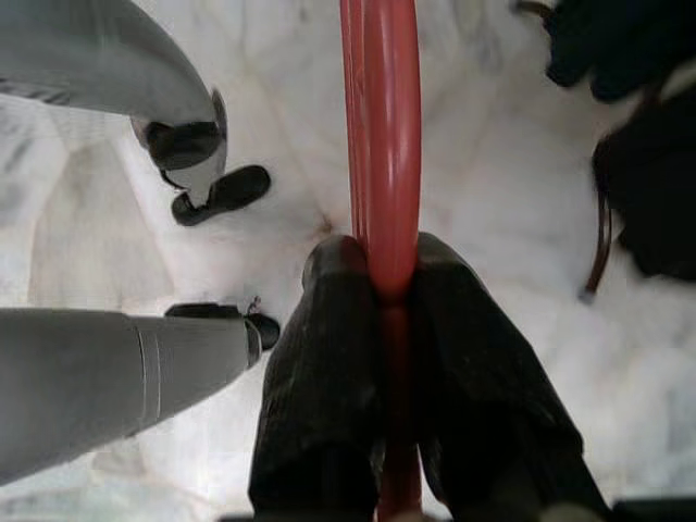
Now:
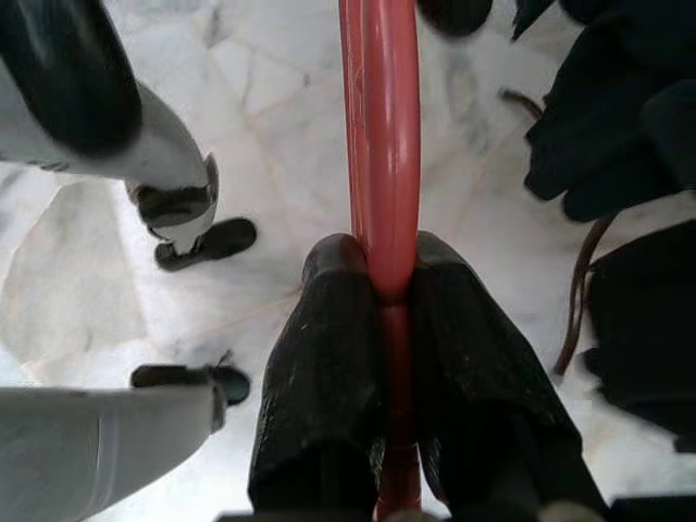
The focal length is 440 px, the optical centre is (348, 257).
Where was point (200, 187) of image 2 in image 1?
[209, 122]
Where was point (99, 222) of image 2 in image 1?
[113, 185]
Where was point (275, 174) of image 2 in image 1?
[282, 117]
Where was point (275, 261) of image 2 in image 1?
[291, 206]
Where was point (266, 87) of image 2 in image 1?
[262, 27]
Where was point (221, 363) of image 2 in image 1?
[250, 311]
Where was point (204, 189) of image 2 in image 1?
[213, 124]
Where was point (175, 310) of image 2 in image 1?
[199, 264]
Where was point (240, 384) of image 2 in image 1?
[271, 329]
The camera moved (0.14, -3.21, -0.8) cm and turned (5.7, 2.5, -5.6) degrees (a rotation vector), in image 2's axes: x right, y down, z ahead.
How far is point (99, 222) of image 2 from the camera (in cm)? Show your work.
Same point in image 1: (113, 185)
Lens distortion: small
Corrected for the turn = (113, 185) rotated by (-5.7, -2.5, 5.6) degrees = (97, 204)
Shift in y = 204 − 222 = -18 px
Pixels from centre = 204 − 257 = -53 px
Depth = (focal length × move down − pixels from centre × move ahead) / shift = (440 × (-3.21) − (-53) × (-0.8)) / (-18) = (-1412.4 − 42.4) / (-18) = -1454.8 / (-18) = 80.8 cm
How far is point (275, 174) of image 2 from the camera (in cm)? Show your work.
Same point in image 1: (282, 117)
Lens distortion: small
Corrected for the turn = (282, 117) rotated by (-5.7, -2.5, 5.6) degrees = (276, 157)
Shift in y = 157 − 174 = -17 px
Pixels from centre = 157 − 257 = -100 px
Depth = (focal length × move down − pixels from centre × move ahead) / shift = (440 × (-3.21) − (-100) × (-0.8)) / (-17) = (-1412.4 − 80) / (-17) = -1492.4 / (-17) = 87.8 cm
